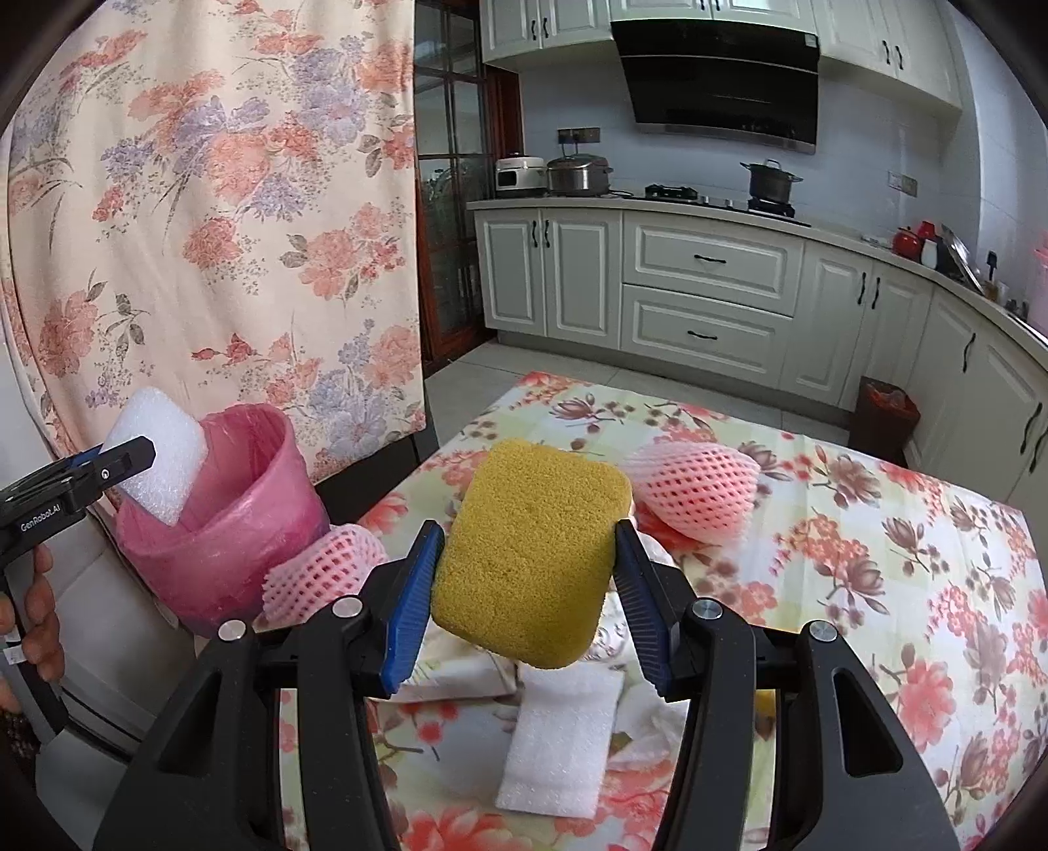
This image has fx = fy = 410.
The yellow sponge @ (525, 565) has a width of five centimetres.
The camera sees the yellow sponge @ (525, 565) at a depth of eleven centimetres.
